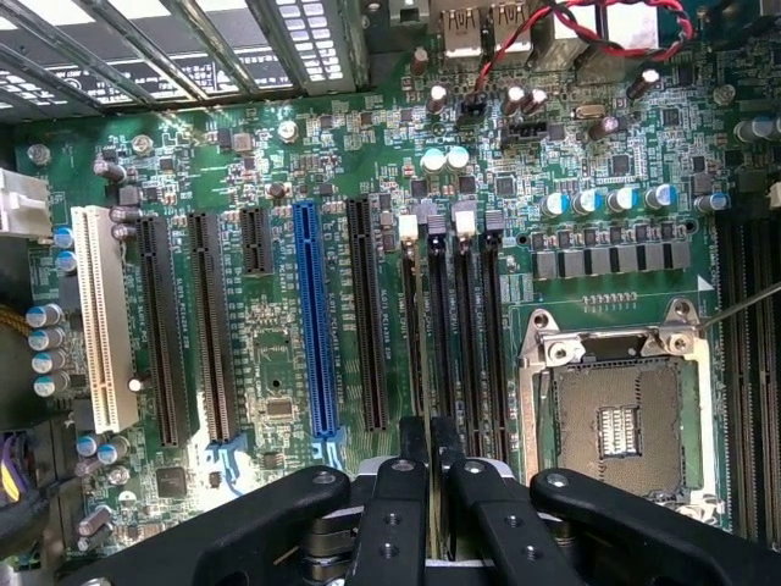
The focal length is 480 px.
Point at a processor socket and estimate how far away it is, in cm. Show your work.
Position in the image: (616, 421)
Endpoints: (520, 419), (712, 409)
Size in pixels = sqrt((712 - 520)^2 + (419 - 409)^2) = 192 px
Actual size: about 7.8 cm
Depth = focal length * actual size / size in pixels = 480 * 7.8 / 192 = 19.5 cm
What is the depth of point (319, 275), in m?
0.189
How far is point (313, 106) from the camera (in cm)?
19.0
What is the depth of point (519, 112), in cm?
18.6
